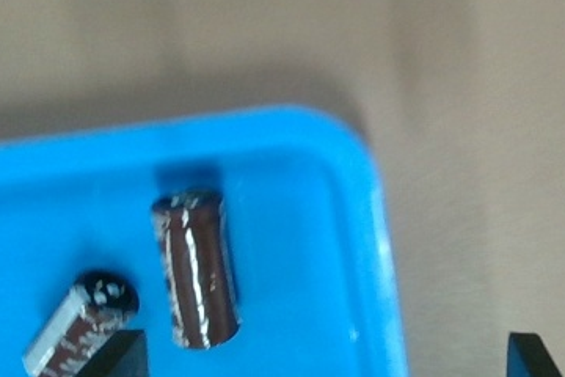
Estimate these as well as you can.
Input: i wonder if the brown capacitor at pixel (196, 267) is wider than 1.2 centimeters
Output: Yes.
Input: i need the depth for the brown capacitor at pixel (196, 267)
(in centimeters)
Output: ~24.3 centimeters.
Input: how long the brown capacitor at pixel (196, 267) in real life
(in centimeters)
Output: ~6.5 centimeters.
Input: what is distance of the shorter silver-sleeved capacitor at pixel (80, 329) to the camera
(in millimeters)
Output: ~264 millimeters.
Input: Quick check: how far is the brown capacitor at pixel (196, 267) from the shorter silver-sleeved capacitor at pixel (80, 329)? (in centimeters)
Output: ~6.8 centimeters.
